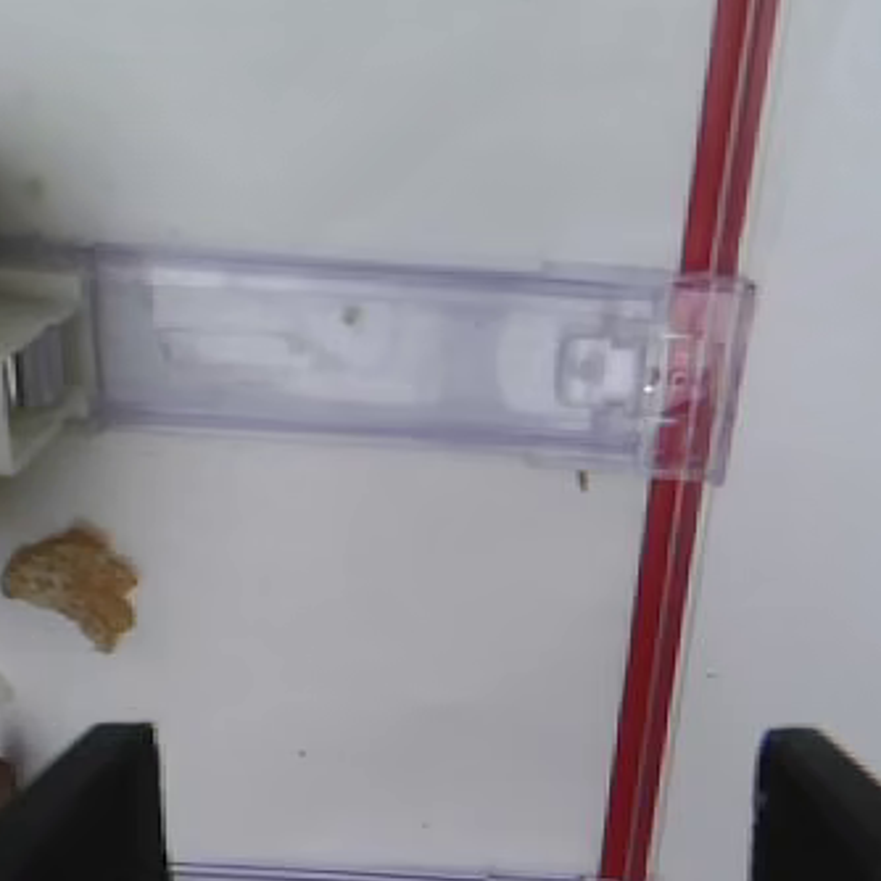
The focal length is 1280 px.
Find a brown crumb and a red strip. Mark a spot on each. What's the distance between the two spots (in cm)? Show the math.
Brown crumb: at (69, 576), depth ≈ 25.0 cm
Red strip: at (668, 505), depth ≈ 24.5 cm
Difference across the image ≈ 11.6 cm
Depth difference = 25.0 - 24.5 = 0.5 cm
Distance = sqrt(difference across the image^2 + depth difference^2) = sqrt(11.6^2 + 0.5^2) = 11.6 cm
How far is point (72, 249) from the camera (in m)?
0.227
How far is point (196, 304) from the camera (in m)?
0.231
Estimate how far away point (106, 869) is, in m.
0.101
